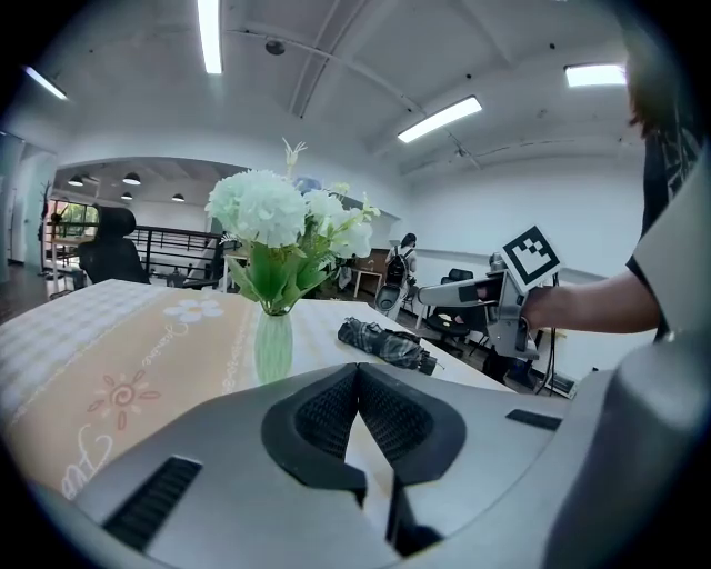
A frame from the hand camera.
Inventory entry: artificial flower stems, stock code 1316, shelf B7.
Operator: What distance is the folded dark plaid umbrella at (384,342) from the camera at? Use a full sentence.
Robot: From the look of it, the folded dark plaid umbrella at (384,342) is 38 cm from the camera.
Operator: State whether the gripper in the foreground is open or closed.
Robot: Closed, or nearly so, with the tips touching
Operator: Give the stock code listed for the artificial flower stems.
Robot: The stock code for the artificial flower stems is 1316.
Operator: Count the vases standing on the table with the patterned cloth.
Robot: One vase
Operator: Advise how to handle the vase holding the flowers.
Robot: Grip it gently and keep it upright
